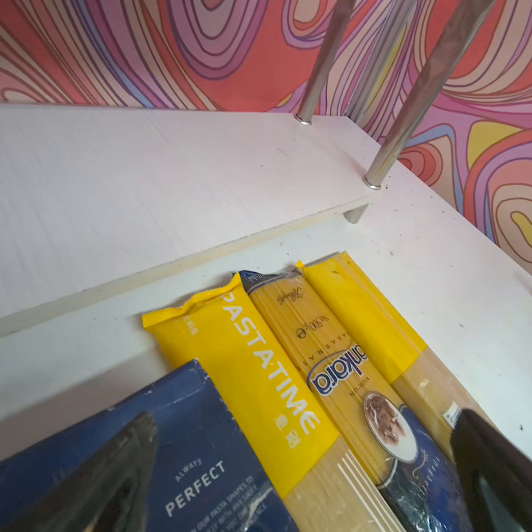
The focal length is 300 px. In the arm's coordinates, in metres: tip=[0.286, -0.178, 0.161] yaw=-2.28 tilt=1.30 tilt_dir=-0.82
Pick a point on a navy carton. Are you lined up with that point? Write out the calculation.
Navy carton: at (174, 460)
Going straight down, the gripper lands at: (239, 494)
Offset right in the picture: about -0.033 m
Offset up in the picture: about 0.011 m
Picture right, in the arm's axes = (cos(yaw), sin(yaw)) = (cos(-2.28), sin(-2.28)) = (-0.651, -0.759)
Picture up, in the arm's axes = (-sin(yaw), cos(yaw)) = (0.759, -0.651)
Move = offset right * picture right + offset up * picture up = -0.033 * (-0.651, -0.759) + 0.011 * (0.759, -0.651) = (0.030, 0.018) m
New position = tip + move = (0.286, -0.178) + (0.030, 0.018) = (0.316, -0.160) m
Distance to move = sqrt(0.030^2 + 0.018^2) = 0.035 m
Lined up (within 0.02 m)? 0.035 >= 0.02, so no
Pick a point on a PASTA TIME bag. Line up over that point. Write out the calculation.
PASTA TIME bag: at (243, 368)
Going straight down, the gripper lands at: (239, 494)
Offset right in the picture: about 0.000 m
Offset up in the picture: about 0.079 m
Picture right, in the arm's axes = (cos(yaw), sin(yaw)) = (cos(-2.28), sin(-2.28)) = (-0.651, -0.759)
Picture up, in the arm's axes = (-sin(yaw), cos(yaw)) = (0.759, -0.651)
Move = offset right * picture right + offset up * picture up = 0.000 * (-0.651, -0.759) + 0.079 * (0.759, -0.651) = (0.060, -0.051) m
New position = tip + move = (0.286, -0.178) + (0.060, -0.051) = (0.346, -0.229) m
Distance to move = sqrt(0.060^2 + (-0.051)^2) = 0.079 m
Lined up before moving (within 0.02 m)? 0.079 >= 0.02, so no
